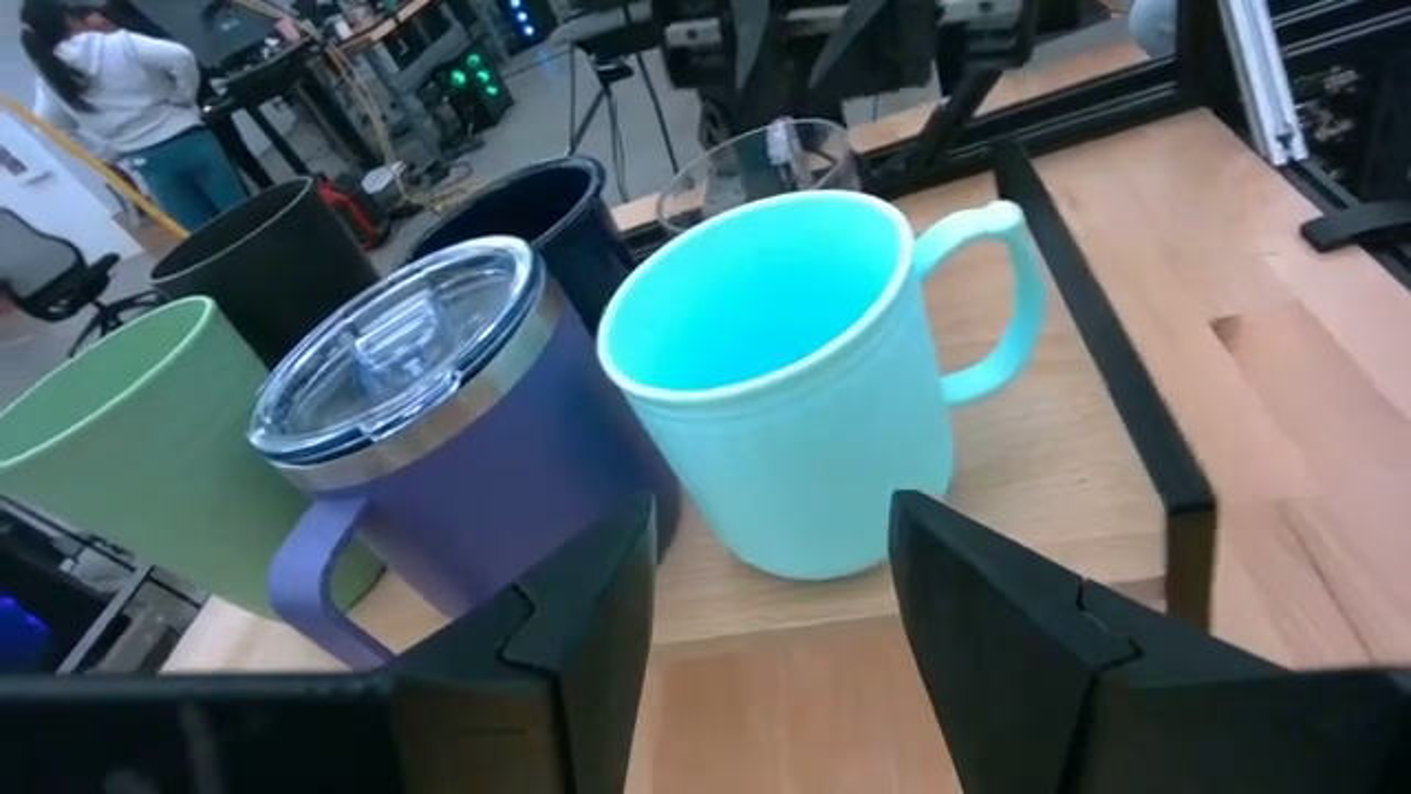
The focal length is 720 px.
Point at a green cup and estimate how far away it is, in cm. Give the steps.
Position in the image: (128, 459)
Opposite edges: (122, 545), (227, 324)
Size in pixels = √((227 - 122)² + (545 - 324)²) = 245 px
Real size ≈ 8.3 cm
Depth = focal length × real size / size in pixels = 720 × 8.3 / 245 = 24.4 cm
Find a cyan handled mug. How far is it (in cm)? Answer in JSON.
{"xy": [766, 349], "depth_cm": 22.9}
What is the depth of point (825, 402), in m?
0.162
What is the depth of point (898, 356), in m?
0.166
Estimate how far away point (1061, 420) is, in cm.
22.9
